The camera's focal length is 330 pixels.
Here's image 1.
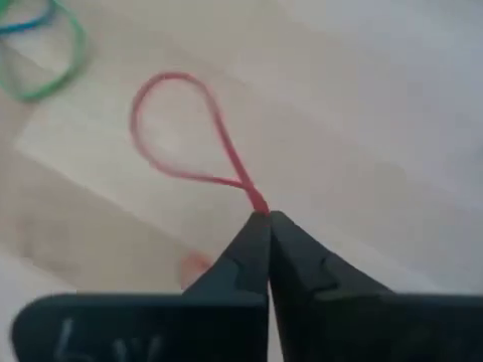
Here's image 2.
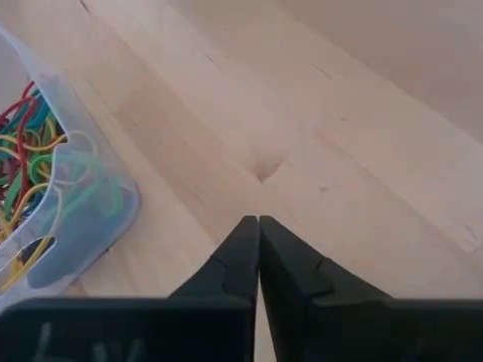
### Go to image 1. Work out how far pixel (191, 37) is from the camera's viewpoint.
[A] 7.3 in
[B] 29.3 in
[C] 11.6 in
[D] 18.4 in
A

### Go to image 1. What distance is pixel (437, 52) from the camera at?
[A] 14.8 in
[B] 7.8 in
B

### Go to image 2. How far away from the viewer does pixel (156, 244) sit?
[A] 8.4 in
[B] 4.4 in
A

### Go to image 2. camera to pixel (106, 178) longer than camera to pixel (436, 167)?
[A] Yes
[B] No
A

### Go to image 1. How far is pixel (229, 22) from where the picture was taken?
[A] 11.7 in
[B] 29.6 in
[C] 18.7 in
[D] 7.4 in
D

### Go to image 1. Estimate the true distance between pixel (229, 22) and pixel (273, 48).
1.2 in

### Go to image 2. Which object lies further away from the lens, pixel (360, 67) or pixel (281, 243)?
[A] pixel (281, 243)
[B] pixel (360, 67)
B

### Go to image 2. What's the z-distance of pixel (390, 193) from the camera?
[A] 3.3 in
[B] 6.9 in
B

